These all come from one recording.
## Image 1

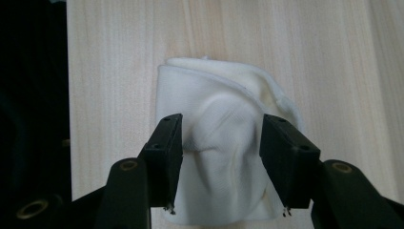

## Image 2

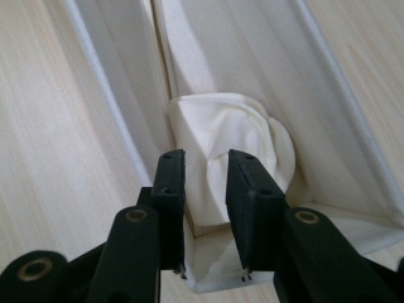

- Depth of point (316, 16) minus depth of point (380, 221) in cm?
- 11 centimeters.
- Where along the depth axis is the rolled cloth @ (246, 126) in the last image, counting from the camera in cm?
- 17 centimeters.
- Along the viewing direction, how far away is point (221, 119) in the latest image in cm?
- 18 centimeters.
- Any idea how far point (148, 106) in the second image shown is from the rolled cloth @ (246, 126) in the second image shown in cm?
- 8 centimeters.
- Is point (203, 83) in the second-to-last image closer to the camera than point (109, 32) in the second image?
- Yes.
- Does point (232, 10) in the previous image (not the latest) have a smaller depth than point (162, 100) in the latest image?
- Yes.
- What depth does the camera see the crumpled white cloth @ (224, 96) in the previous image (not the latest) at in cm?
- 9 centimeters.
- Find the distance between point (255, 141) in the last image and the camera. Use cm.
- 17 centimeters.
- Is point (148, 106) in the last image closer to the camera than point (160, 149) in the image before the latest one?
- No.
